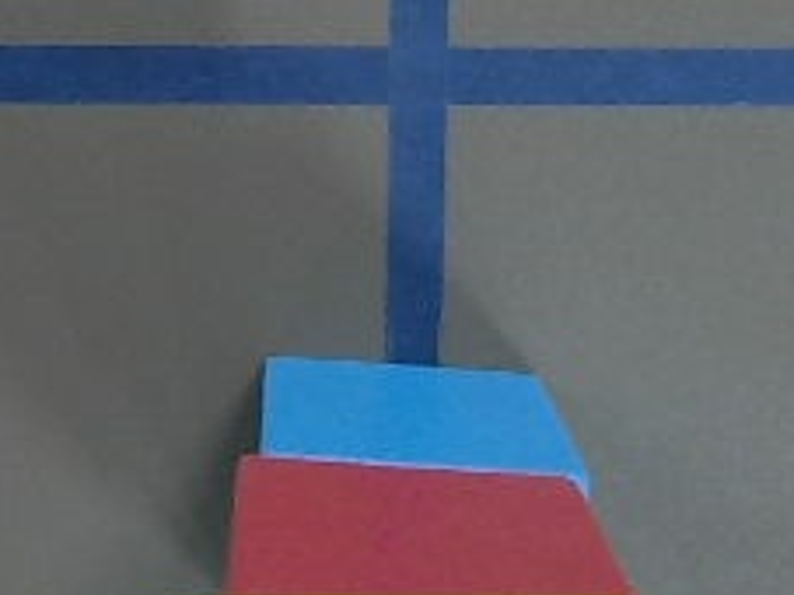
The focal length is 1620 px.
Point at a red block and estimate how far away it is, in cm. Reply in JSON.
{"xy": [323, 526], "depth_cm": 21.4}
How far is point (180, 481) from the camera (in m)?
0.285
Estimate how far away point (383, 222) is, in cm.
27.9
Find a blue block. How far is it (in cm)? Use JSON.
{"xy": [330, 411], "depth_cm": 25.6}
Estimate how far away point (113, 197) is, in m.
0.277
